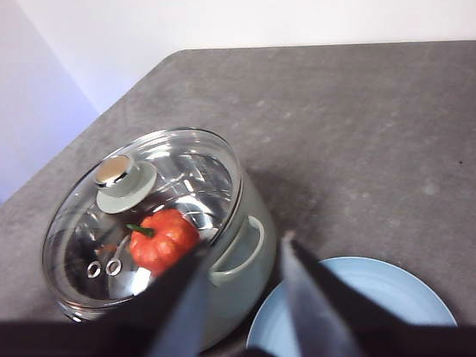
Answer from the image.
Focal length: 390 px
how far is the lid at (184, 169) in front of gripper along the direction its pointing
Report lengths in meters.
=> Moving straight along its axis, the tool tip reaches the level of the lid at (184, 169) after 0.367 m.
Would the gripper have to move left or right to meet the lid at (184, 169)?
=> With respect to the fingers, the lid at (184, 169) is located on the left.
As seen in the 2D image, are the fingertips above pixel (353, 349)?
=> Yes.
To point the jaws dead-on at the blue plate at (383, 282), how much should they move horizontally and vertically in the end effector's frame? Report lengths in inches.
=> To center the blue plate at (383, 282) on the tool axis, the gripper moves 5.6 in to the right and 7.1 in down.
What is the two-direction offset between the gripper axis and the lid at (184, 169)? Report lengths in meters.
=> The sideways and vertical offset from the gripper's axis to the lid at (184, 169) is 0.083 m to the left and 0.111 m down.
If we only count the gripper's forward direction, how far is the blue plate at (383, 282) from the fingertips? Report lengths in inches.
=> To be level with the blue plate at (383, 282), the gripper must still advance 8.7 in.
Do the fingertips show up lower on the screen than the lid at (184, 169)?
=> Yes.
